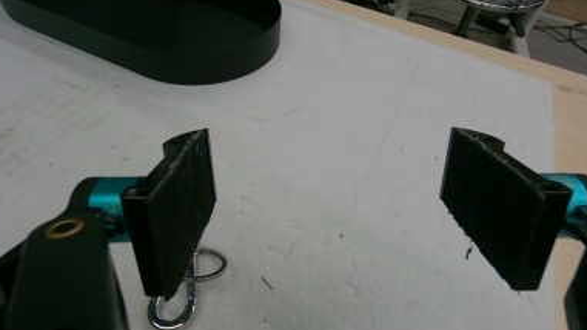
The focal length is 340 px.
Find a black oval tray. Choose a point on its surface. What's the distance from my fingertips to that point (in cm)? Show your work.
Where the fingertips would meet: at (327, 187), depth ≈ 11.2 cm
Black oval tray: at (190, 33), depth ≈ 32.5 cm
Ahead = object depth - fingertip depth = 32.5 - 11.2 = 21.3 cm
Right of the fingertips ≈ -11.7 cm
Down from the fingertips ≈ -13.7 cm
Distance = √(ahead² + right² + down²) = √(21.3² + (-11.7)² + (-13.7)²) = 27.9 cm
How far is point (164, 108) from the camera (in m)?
0.254
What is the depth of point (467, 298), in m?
0.179
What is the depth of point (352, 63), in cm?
31.6
